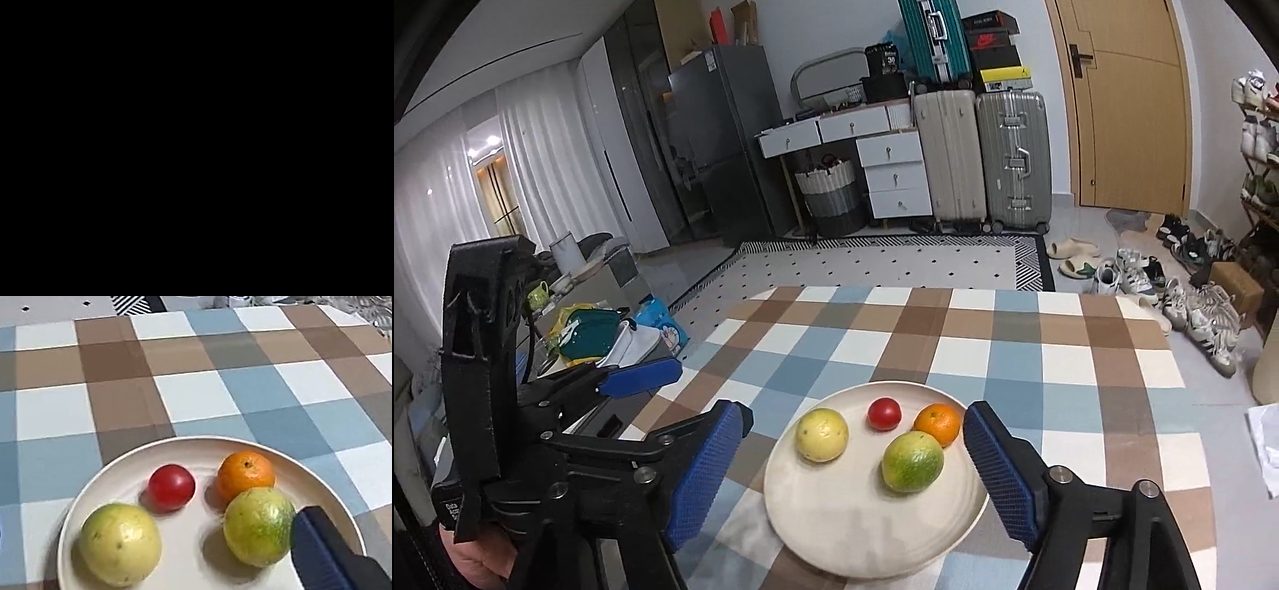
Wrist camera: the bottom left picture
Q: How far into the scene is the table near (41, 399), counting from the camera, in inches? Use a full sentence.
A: From where the picture was taken, the table near (41, 399) is about 18.5 in away.
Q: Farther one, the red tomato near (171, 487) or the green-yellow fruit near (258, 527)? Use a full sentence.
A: Comparing the red tomato near (171, 487) with the green-yellow fruit near (258, 527), the object at greater depth is the red tomato.
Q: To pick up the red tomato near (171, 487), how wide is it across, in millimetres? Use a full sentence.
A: For the red tomato near (171, 487), the width is 38 mm.
